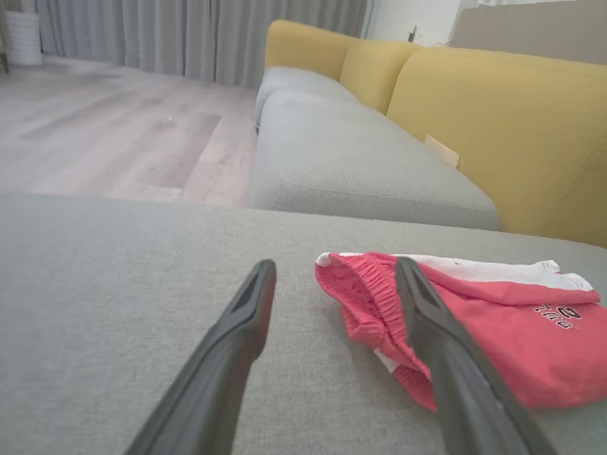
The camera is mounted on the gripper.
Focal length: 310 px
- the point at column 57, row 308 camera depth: 8.7 in
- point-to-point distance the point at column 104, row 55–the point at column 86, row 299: 154.6 in
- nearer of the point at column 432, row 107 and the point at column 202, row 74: the point at column 432, row 107
